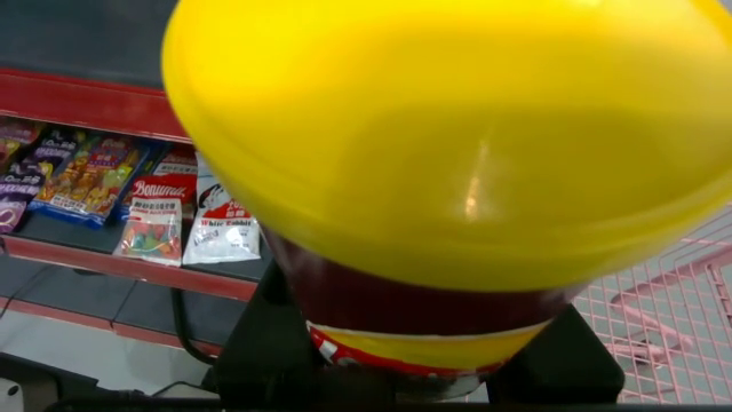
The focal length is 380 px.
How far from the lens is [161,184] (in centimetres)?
69.3

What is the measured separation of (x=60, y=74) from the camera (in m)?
0.30

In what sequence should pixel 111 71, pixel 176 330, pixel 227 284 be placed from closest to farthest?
pixel 111 71 < pixel 227 284 < pixel 176 330

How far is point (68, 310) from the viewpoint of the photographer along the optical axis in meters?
1.02

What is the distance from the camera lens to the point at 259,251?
2.149 ft

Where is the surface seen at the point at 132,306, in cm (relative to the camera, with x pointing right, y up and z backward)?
(-62.4, -27.1, -101.9)

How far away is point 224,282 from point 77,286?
69.9 cm

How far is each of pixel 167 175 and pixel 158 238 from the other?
0.13 meters

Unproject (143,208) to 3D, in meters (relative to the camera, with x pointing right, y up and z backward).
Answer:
(-0.394, -0.004, -0.678)

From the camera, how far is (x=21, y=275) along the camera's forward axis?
1.07 meters

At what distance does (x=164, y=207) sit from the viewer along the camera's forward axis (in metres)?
0.67

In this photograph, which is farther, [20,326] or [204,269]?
[20,326]

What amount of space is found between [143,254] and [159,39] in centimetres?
45.8

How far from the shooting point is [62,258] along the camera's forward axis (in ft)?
2.28

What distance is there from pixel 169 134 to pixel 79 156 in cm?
60.8

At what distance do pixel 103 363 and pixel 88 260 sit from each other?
19.37 inches

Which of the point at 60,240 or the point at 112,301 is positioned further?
the point at 112,301

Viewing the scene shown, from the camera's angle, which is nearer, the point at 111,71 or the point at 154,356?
the point at 111,71

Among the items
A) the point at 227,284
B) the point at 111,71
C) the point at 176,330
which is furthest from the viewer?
the point at 176,330

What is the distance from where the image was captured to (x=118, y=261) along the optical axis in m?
0.67

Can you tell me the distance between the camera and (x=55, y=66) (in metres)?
0.30

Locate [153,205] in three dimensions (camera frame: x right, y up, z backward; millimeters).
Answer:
(-374, 2, -675)
